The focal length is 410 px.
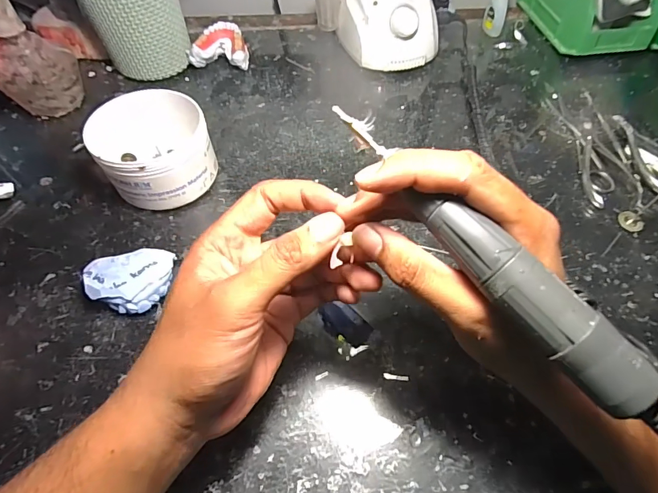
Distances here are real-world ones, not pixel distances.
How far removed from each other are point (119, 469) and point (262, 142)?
1.038 feet

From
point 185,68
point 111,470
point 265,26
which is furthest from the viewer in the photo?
point 265,26

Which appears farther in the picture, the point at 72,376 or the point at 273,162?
the point at 273,162

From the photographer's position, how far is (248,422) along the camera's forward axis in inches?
10.75

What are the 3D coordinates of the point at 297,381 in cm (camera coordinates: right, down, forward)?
(-2.1, 9.4, 28.9)

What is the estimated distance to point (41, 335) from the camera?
31.5cm

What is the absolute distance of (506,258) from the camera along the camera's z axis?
0.527 ft

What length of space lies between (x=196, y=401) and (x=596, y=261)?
0.33 metres

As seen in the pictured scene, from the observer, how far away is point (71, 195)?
390 millimetres

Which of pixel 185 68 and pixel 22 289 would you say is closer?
pixel 22 289

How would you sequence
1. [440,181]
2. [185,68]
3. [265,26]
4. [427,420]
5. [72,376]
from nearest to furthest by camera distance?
[440,181], [427,420], [72,376], [185,68], [265,26]

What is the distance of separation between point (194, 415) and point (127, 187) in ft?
0.75

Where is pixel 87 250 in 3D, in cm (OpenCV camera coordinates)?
(-19.7, 0.3, 35.6)

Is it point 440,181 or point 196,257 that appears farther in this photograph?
point 196,257

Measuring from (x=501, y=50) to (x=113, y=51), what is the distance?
0.46 metres

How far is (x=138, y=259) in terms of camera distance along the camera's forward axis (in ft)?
1.06

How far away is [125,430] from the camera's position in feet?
0.62

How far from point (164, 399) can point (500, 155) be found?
1.204 feet

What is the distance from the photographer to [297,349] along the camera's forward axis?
0.986ft

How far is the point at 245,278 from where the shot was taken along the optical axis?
18.9 cm

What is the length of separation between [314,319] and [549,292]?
189 millimetres

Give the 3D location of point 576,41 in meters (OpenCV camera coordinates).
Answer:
(0.305, -0.252, 0.477)

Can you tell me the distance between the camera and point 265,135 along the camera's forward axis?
0.43 m
